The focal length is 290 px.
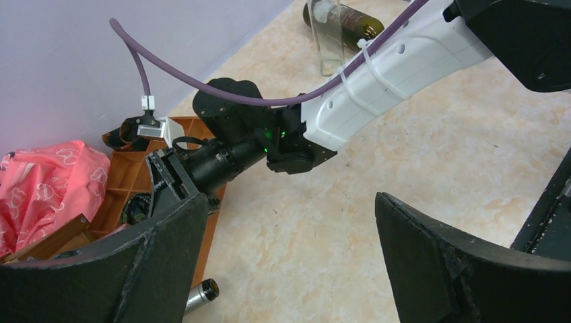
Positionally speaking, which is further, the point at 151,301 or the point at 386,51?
the point at 386,51

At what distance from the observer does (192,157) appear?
36.7 centimetres

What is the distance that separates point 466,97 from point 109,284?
0.621 meters

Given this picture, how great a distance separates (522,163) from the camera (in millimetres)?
459

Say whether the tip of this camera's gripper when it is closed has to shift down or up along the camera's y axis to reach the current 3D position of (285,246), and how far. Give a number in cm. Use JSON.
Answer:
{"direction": "down", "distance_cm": 12.1}

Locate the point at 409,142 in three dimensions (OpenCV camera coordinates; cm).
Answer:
(21.4, -3.3, 52.1)

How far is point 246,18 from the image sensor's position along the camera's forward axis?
75.6cm

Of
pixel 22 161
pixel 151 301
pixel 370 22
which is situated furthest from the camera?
pixel 370 22

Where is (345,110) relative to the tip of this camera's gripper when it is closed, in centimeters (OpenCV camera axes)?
(5.5, -7.0, 14.1)

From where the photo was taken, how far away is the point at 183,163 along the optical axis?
358 mm

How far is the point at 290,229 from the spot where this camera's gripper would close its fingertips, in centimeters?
35.6

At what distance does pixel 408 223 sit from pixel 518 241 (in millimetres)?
422

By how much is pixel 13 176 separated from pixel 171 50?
1.234 feet

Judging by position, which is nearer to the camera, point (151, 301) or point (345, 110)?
point (151, 301)

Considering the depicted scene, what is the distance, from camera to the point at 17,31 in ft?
1.494

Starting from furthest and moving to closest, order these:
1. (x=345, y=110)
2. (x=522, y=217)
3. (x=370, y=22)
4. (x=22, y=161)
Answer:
1. (x=370, y=22)
2. (x=22, y=161)
3. (x=522, y=217)
4. (x=345, y=110)

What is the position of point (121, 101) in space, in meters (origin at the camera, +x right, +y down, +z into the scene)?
(-0.365, -0.129, 0.626)

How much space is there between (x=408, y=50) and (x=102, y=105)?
613mm

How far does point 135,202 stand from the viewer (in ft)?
1.673

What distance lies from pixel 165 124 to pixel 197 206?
286mm

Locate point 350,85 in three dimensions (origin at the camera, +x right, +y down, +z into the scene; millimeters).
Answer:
(56, -71, 271)

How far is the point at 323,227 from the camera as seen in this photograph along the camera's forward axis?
48.1 cm

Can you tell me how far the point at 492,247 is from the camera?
0.082 m

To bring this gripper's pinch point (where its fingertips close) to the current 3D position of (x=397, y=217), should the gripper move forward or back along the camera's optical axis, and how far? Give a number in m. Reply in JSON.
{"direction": "back", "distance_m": 0.031}

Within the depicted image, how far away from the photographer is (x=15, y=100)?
495mm

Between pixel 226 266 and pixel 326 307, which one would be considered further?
pixel 226 266

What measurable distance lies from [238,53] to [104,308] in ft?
2.519
